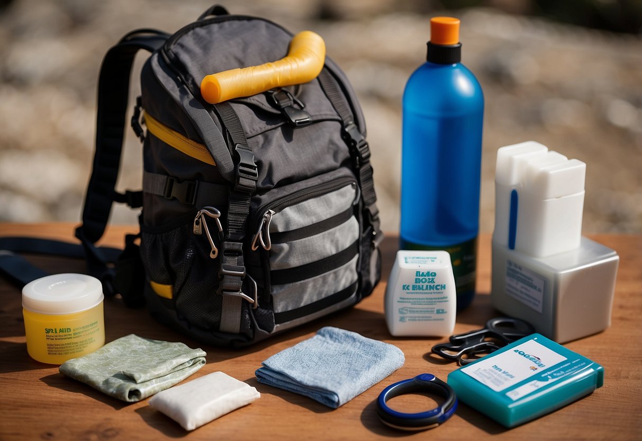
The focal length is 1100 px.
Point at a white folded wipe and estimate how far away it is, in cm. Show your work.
Position in the image: (202, 399)
Opposite edges: (151, 407), (255, 389)
Size in pixels = sqrt((255 - 151)**2 + (407 - 389)**2) = 106 px
Physical size ~ 10.4 cm
Depth = focal length * physical size / size in pixels = 1100 * 10.4 / 106 = 107.9 cm
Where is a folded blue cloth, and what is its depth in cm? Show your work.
Position in the image: (331, 366)
Opposite edges: (256, 374), (404, 357)
Size in pixels = sqrt((404 - 256)**2 + (374 - 357)**2) = 149 px
Physical size ~ 15.5 cm
Depth = focal length * physical size / size in pixels = 1100 * 15.5 / 149 = 114.4 cm
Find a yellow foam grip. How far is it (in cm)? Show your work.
Position in the image: (270, 72)
Opposite edges: (204, 96), (324, 50)
Size in pixels = sqrt((324 - 204)**2 + (96 - 50)**2) = 129 px
Physical size ~ 14.2 cm
Depth = focal length * physical size / size in pixels = 1100 * 14.2 / 129 = 121.1 cm
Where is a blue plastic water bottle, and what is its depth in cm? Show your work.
Position in the image: (443, 156)
Opposite edges: (440, 17), (458, 307)
Size in pixels = sqrt((458 - 440)**2 + (307 - 17)**2) = 291 px
Physical size ~ 33.2 cm
Depth = focal length * physical size / size in pixels = 1100 * 33.2 / 291 = 125.5 cm
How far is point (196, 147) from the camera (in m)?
1.16
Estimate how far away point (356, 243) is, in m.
1.27
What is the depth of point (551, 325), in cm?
120.5
